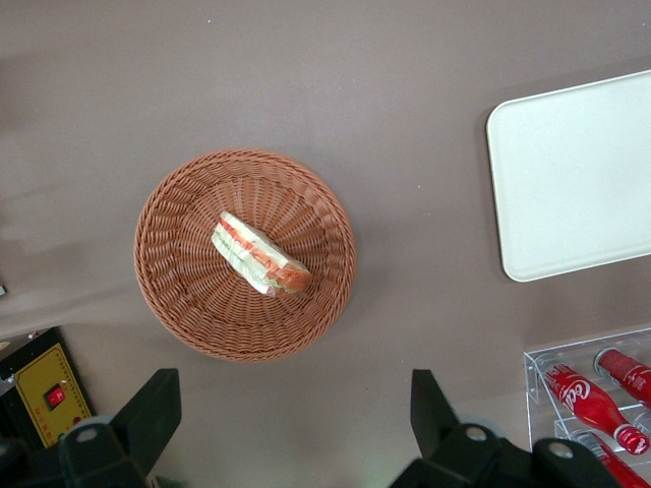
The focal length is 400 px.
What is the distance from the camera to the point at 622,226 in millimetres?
589

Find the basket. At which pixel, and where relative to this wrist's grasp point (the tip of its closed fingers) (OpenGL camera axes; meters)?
(184,295), offset (-0.196, -0.014, -0.408)

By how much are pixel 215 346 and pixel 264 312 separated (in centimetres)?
8.4

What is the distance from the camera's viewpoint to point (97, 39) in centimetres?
51.0

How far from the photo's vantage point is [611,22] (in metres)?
0.530

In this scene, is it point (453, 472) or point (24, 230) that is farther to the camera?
point (24, 230)

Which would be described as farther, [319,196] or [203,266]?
[203,266]

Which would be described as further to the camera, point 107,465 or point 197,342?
point 197,342

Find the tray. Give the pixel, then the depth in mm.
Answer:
[580, 173], 569 mm

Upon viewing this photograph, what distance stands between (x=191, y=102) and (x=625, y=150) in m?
0.615

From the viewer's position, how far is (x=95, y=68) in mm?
517

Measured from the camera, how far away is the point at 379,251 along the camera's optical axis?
1.923ft

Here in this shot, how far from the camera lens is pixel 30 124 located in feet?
1.735

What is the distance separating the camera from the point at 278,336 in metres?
0.571

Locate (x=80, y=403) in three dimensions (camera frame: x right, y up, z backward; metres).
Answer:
(-0.373, -0.232, -0.591)

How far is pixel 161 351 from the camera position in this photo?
60.7 centimetres

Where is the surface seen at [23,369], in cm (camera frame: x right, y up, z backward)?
(-39.7, -15.7, -51.2)

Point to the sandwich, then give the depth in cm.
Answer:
(259, 255), 47.3 cm

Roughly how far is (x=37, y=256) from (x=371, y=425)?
574 mm

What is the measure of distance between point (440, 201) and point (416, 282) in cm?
12.5
